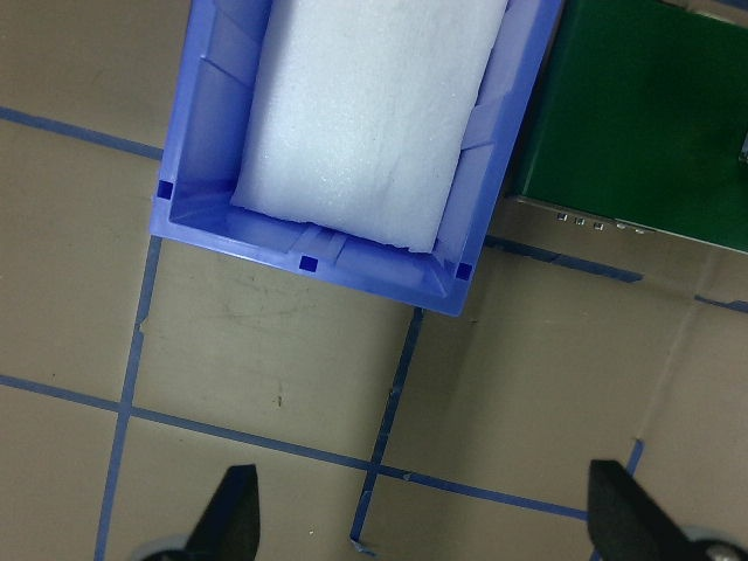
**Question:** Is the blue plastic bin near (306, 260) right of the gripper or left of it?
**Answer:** left

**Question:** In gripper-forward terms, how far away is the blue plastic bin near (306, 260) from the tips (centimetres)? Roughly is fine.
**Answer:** 18 centimetres

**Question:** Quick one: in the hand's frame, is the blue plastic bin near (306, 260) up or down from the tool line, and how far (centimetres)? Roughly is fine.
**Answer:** up: 5 centimetres

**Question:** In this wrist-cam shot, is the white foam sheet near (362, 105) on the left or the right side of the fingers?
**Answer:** left

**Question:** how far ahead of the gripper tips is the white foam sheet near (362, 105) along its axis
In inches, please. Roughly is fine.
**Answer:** 11 inches

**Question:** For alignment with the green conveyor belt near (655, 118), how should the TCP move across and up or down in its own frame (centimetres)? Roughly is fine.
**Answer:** right: 18 centimetres, up: 15 centimetres

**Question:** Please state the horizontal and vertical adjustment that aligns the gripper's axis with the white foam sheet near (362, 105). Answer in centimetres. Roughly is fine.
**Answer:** left: 2 centimetres, up: 17 centimetres

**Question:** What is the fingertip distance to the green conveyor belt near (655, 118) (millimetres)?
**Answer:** 334 millimetres

